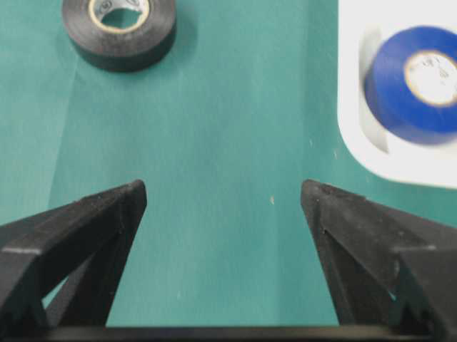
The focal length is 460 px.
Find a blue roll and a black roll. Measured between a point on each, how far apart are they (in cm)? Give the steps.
Blue roll: at (410, 85), depth ≈ 28.2 cm
Black roll: at (131, 49), depth ≈ 27.9 cm
Difference across the image ≈ 17.0 cm
Depth difference = 28.2 - 27.9 = 0.3 cm
Straight-line distance = sqrt(difference across the image^2 + depth difference^2) = sqrt(17.0^2 + 0.3^2) = 17.0 cm
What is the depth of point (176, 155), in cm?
27.7
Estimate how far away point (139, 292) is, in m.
0.248
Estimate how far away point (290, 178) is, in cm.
27.7
